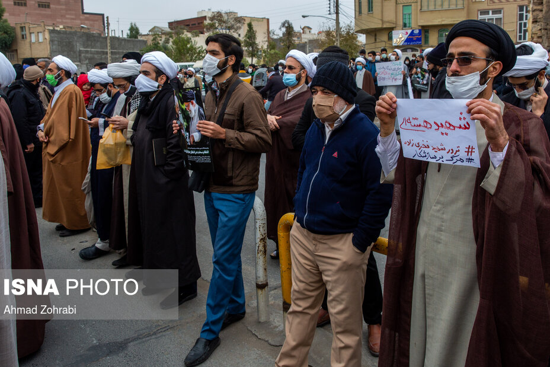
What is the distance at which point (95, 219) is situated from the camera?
589cm

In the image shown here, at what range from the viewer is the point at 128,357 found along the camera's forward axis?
3.54 metres

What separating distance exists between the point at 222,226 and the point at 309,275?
882 millimetres

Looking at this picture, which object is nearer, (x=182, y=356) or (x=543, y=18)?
(x=182, y=356)

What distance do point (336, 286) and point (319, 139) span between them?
872mm

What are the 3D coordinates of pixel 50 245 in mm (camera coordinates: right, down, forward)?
(-2860, 784, 6036)

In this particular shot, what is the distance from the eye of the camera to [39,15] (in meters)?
72.2

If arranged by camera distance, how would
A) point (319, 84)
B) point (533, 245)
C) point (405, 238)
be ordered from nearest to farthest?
point (533, 245)
point (405, 238)
point (319, 84)

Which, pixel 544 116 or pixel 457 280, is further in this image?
pixel 544 116

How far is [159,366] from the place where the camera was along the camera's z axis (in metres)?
3.42

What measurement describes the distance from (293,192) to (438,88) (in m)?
1.77

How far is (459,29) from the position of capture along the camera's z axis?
7.03 ft

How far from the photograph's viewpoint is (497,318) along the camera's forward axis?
79.8 inches

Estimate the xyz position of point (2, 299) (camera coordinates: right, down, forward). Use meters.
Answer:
(-1.58, 0.67, 2.75)

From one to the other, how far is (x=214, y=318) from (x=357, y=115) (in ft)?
5.96

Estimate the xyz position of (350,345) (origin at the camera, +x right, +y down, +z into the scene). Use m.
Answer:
(0.42, 0.91, 2.68)

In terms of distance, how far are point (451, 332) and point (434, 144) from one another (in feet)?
2.86

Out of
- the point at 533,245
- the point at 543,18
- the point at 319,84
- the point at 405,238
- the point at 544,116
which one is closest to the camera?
the point at 533,245

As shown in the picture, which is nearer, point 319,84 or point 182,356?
point 319,84

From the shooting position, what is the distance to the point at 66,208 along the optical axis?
6285mm

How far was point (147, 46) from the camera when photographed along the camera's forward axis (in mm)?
55953

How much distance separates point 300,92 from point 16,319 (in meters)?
3.39

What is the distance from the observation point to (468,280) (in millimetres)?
2158
